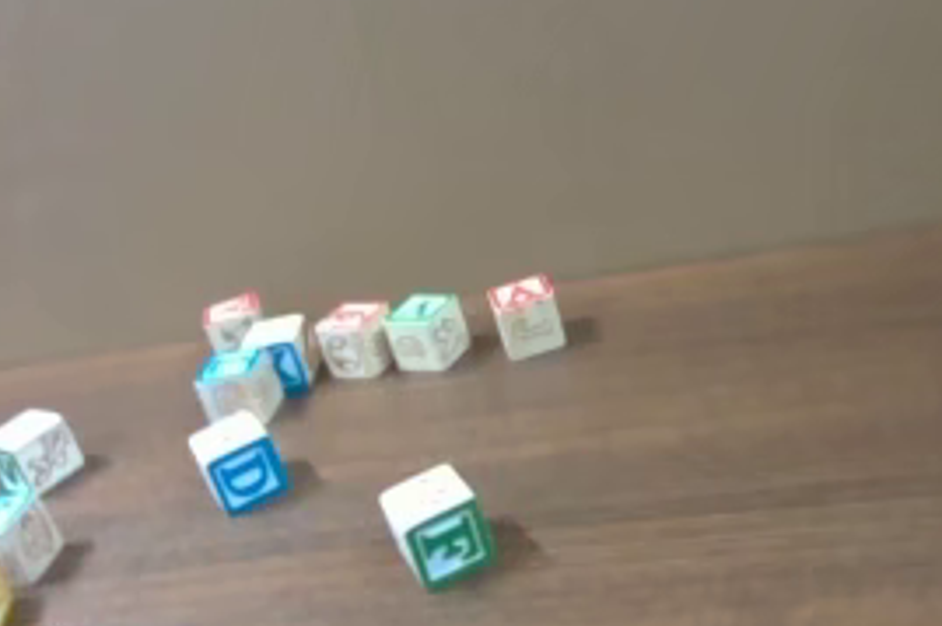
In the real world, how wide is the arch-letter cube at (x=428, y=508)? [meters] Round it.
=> Close to 0.03 meters.
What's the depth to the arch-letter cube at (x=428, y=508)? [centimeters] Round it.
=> 42 centimeters.
